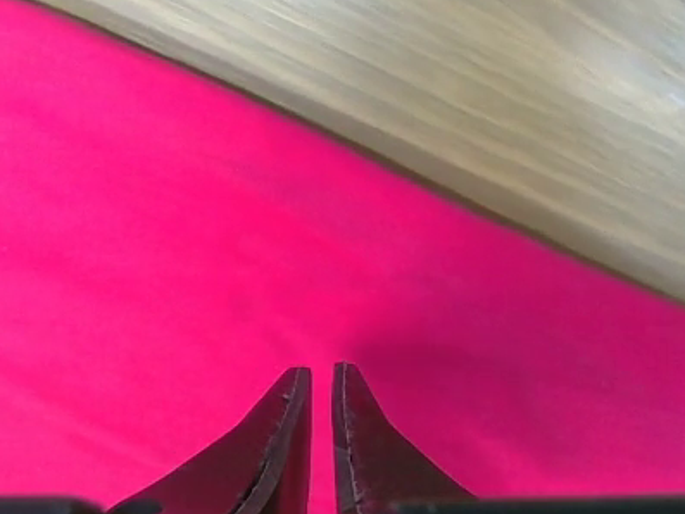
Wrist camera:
Query: Depth reading at the surface at column 242, row 225?
Result: 6 inches
Query: Depth reading at the surface at column 618, row 359?
Result: 6 inches
Query: Depth reading at the surface at column 102, row 294?
Result: 7 inches
